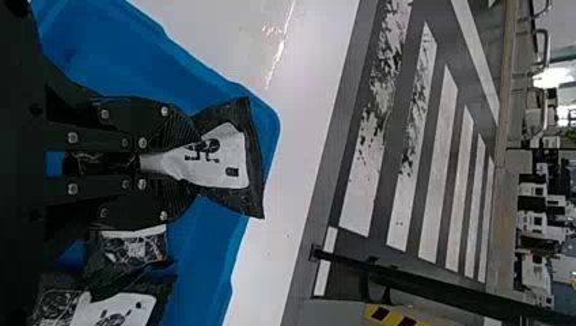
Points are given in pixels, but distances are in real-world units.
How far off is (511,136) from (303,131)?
740.0 centimetres

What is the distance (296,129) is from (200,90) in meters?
0.211

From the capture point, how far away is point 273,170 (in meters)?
0.458

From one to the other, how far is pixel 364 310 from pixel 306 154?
6.606ft

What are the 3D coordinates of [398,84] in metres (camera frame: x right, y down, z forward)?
(0.919, -0.666, 2.549)

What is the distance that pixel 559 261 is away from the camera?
8.370 m

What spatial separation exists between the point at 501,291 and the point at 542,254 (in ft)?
9.711

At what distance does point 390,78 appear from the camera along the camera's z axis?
2430 mm

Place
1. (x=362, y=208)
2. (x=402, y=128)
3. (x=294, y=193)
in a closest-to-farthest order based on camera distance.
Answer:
(x=294, y=193)
(x=362, y=208)
(x=402, y=128)

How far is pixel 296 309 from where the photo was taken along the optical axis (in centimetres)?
162.2

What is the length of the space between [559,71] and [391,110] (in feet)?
27.970

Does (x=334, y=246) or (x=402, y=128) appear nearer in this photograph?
(x=334, y=246)

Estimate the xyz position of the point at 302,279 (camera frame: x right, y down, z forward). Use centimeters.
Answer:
(5.4, 66.1, 165.2)

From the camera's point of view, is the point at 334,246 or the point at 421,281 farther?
the point at 334,246

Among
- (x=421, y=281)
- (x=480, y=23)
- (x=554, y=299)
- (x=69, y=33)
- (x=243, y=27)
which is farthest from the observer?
(x=554, y=299)

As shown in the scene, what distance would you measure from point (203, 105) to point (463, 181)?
4.584m

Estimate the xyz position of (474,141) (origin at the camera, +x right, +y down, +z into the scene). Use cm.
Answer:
(287.0, -31.0, 461.6)

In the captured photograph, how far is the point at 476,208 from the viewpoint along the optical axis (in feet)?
15.524

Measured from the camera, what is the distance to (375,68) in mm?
2248

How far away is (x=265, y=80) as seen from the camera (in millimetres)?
444

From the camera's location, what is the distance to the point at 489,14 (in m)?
5.315

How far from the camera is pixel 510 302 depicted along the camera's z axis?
110.5 cm

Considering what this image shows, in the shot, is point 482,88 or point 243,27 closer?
point 243,27
